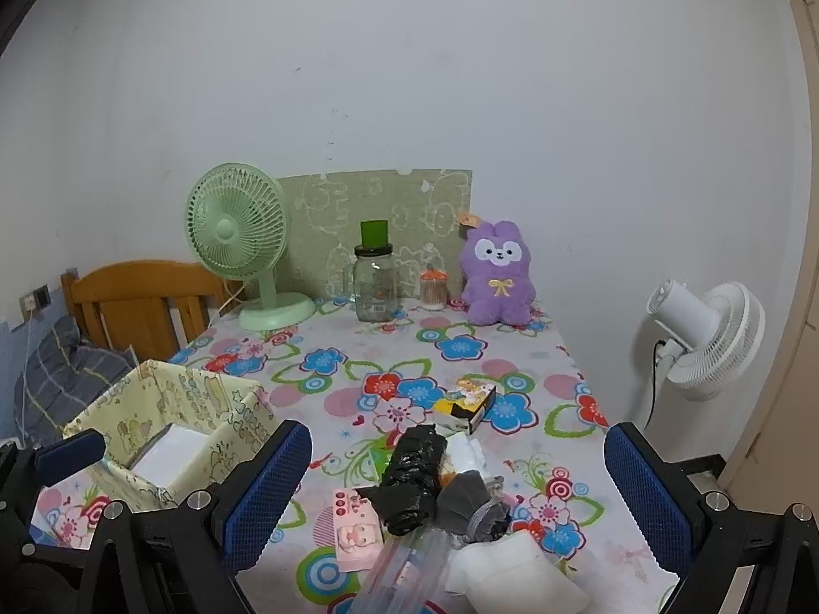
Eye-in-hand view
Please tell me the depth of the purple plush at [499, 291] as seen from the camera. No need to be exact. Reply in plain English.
About 641 mm from the camera.
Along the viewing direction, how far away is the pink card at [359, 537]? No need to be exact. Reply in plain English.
Approximately 243 mm.
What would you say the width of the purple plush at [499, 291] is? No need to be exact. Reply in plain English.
It measures about 119 mm.
